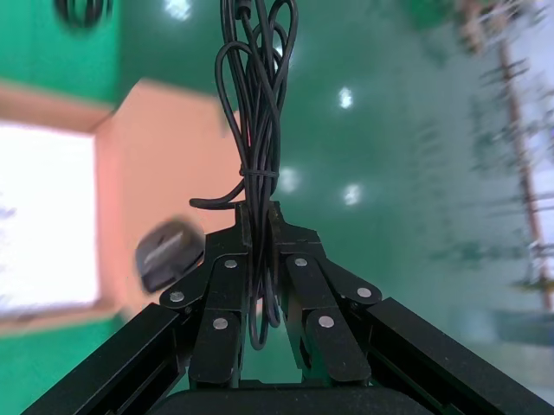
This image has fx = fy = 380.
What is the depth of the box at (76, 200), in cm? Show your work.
Real size ≈ 26.3 cm
Edge pixels: (69, 324), (82, 100)
Size in the image = √((82 − 69)² + (324 − 100)²) = 224 px
Distance from the camera = focal length × real size ÷ size in the image = 380 × 26.3 ÷ 224 = 44.6 cm
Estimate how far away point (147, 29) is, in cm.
54.1
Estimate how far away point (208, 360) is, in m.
0.079
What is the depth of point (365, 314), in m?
0.094
